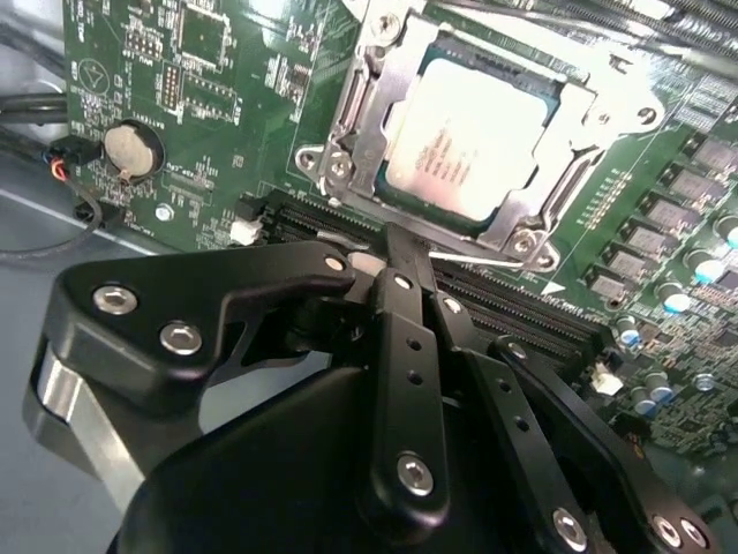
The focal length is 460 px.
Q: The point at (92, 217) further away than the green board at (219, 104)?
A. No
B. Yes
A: B
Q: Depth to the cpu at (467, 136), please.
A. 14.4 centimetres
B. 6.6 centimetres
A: A
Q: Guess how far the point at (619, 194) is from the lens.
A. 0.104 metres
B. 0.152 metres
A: B
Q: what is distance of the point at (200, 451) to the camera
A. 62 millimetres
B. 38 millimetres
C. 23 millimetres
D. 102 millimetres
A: A
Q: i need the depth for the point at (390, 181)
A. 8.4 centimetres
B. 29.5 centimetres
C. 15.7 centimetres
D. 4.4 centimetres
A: C
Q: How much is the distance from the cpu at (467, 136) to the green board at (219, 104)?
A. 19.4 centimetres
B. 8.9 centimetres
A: B
